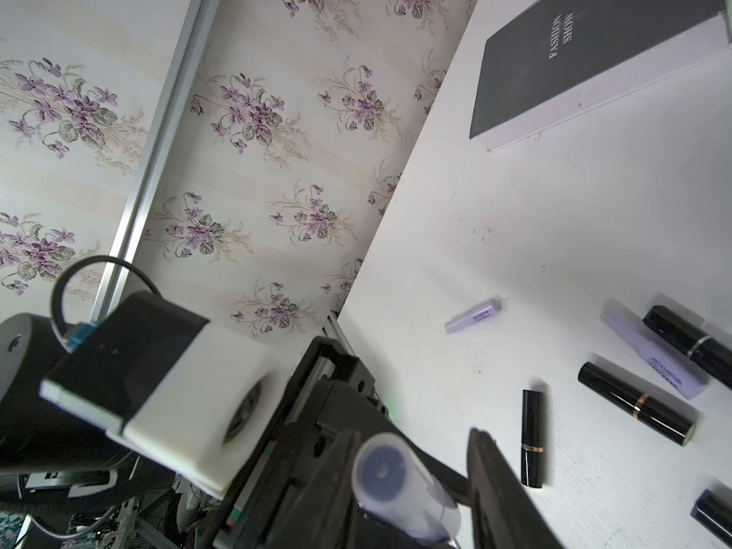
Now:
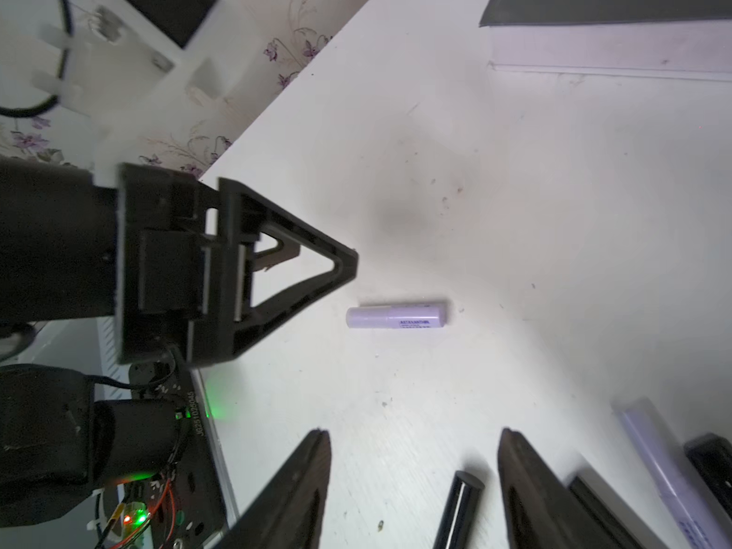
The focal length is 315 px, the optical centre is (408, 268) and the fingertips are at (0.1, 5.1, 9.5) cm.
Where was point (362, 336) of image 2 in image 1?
[457, 337]
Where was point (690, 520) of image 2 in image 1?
[650, 358]
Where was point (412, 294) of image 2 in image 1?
[479, 301]
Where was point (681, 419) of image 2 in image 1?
[642, 306]
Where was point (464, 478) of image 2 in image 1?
[528, 391]
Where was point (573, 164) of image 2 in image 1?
[547, 186]
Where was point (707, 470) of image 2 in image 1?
[655, 326]
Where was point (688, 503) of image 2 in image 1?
[648, 349]
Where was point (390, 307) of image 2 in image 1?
[466, 312]
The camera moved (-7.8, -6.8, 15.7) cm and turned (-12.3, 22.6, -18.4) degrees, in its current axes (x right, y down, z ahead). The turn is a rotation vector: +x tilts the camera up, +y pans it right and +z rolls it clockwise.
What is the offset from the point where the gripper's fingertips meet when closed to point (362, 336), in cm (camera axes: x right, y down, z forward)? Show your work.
Same point in image 1: (457, 337)
Lens distortion: small
Without the rotation = (457, 337) rotated by (12.3, -22.6, 18.4) degrees = (319, 261)
Shift in y = 261 - 336 = -75 px
Pixels from centre = 261 - 268 = -7 px
Depth = (focal length * move down - pixels from centre * move ahead) / shift = (315 * (-6.8) - (-7) * 15.7) / (-75) = (-2142 - (-109.9)) / (-75) = -2032.1 / (-75) = 27.1 cm
Right of the camera ~ -4.0 cm
Down from the camera ~ 5.4 cm
From the fingertips = (right, down, depth) - fingertips = (-4.0, 5.4, 27.1) - (0.1, 5.1, 9.5) = (-4.1, 0.3, 17.6) cm
Is that point where the fingertips would close? no
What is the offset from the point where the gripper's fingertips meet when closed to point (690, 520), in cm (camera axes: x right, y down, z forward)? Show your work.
Same point in image 1: (650, 358)
Lens distortion: small
Without the rotation = (650, 358) rotated by (12.3, -22.6, 18.4) degrees = (466, 319)
Shift in x = 466 - 690 = -224 px
Pixels from centre = 466 - 408 = 58 px
Depth = (focal length * move right - pixels from centre * move ahead) / shift = (315 * (-7.8) - 58 * 15.7) / (-224) = (-2457 - 910.6) / (-224) = -3367.6 / (-224) = 15.0 cm
Right of the camera ~ 13.5 cm
Down from the camera ~ 11.2 cm
From the fingertips = (right, down, depth) - fingertips = (13.5, 11.2, 15.0) - (0.1, 5.1, 9.5) = (13.4, 6.1, 5.5) cm
Is that point where the fingertips would close? no
